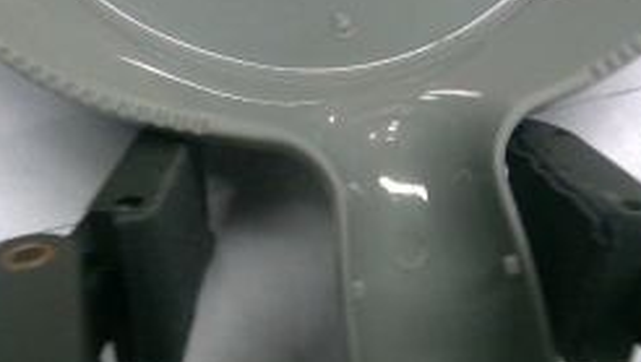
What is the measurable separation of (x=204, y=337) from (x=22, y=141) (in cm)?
5.3

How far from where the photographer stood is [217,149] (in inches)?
4.26

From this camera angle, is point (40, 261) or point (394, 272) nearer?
point (40, 261)

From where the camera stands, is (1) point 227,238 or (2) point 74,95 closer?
(2) point 74,95

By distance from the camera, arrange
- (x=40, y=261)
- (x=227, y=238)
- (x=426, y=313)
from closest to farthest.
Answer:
(x=40, y=261) < (x=426, y=313) < (x=227, y=238)

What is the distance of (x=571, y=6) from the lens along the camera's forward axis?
11.3 centimetres

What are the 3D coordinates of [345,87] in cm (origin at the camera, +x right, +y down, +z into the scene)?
(0.5, -1.8, 11.1)

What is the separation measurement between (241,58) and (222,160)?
0.84 inches

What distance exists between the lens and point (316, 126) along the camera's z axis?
4.14 inches

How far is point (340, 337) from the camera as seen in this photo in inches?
4.31

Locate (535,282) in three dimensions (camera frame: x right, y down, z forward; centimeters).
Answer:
(3.3, 1.6, 8.7)

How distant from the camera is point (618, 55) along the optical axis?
3.90 inches

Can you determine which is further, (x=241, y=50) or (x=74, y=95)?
(x=241, y=50)

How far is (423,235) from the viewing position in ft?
0.314

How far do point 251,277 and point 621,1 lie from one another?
8.8 cm

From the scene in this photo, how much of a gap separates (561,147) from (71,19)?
91mm

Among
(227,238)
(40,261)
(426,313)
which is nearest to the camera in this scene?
(40,261)

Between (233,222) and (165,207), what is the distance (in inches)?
1.41

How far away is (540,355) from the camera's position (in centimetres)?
8.4

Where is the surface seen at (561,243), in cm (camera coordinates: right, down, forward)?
(3.6, 0.9, 8.4)

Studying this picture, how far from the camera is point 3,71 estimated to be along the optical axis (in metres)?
0.115

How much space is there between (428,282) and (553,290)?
1.9 cm

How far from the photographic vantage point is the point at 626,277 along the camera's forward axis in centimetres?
7.7
